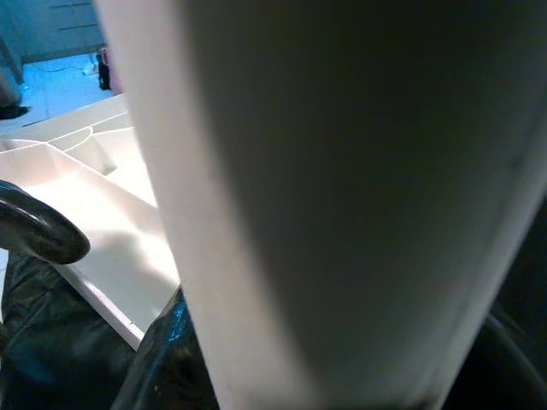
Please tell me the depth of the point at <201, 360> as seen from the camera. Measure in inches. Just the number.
2.5

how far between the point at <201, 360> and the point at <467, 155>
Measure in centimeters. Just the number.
5.5

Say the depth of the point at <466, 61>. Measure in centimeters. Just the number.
4.2

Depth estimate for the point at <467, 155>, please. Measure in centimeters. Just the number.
4.8

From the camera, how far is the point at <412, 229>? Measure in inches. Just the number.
1.9

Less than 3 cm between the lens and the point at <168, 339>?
no

